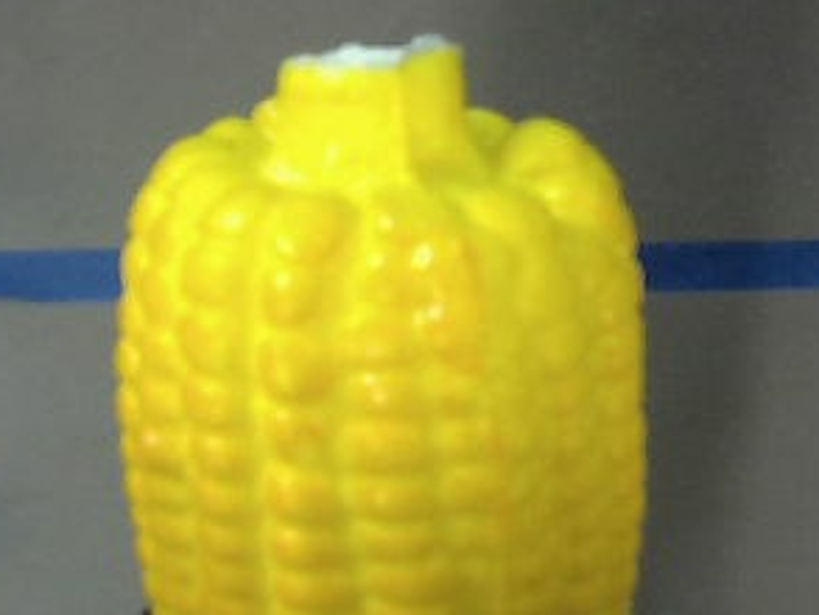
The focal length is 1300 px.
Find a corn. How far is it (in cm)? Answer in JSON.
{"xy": [378, 353], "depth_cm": 10.6}
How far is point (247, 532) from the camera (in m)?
0.113
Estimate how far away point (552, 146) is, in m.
0.120
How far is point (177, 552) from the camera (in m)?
0.120
